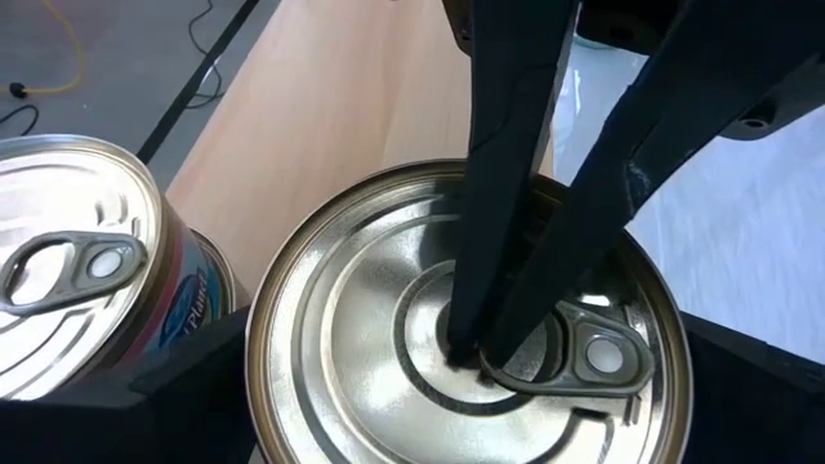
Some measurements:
[request] In this frame, does nudging the lid at x=413, y=355 right put more distance between it and the gripper? (Y/N)
[reply] N
[request] Say right or left: where are the gripper jaws relative to the gold-lidded tin at x=348, y=321 in the photo?
[reply] right
